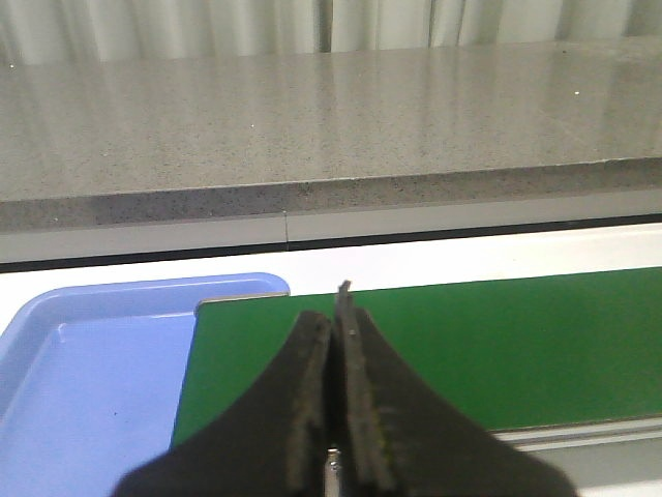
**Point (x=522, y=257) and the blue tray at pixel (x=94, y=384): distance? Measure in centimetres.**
Approximately 46.8 cm

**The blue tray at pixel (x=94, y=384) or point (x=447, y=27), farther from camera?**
Point (x=447, y=27)

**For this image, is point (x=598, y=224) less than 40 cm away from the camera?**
No

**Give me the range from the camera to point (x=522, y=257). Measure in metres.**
Approximately 0.597 m

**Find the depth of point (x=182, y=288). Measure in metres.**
Approximately 0.516 m

